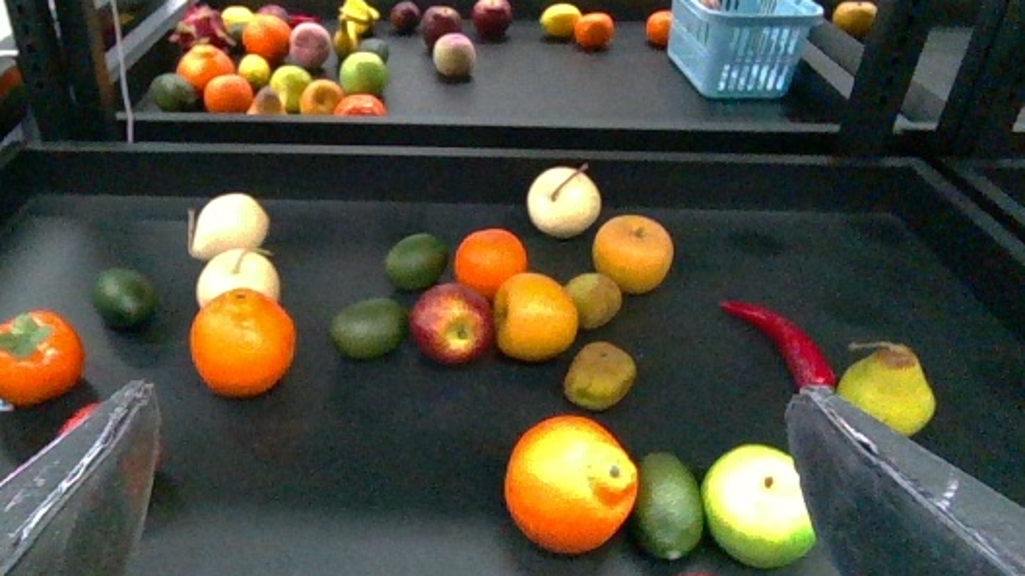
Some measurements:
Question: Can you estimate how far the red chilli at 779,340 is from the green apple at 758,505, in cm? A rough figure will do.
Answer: ~27 centimetres

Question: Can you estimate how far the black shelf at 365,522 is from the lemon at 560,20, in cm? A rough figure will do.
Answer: ~142 centimetres

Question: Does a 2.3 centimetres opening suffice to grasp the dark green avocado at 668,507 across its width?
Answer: nope

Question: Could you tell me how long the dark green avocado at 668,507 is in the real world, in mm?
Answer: ~85 millimetres

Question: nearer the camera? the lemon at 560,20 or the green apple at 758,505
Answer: the green apple

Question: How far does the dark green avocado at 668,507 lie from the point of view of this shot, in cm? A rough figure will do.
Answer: ~57 centimetres

